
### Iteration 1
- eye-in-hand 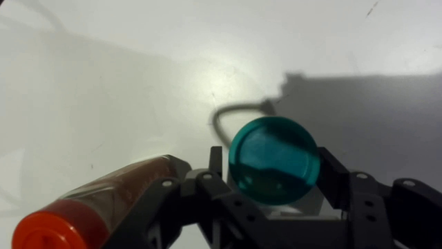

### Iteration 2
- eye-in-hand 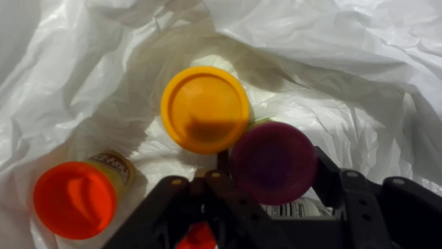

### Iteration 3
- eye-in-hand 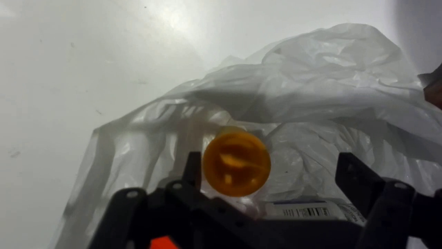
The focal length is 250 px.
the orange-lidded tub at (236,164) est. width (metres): 0.05
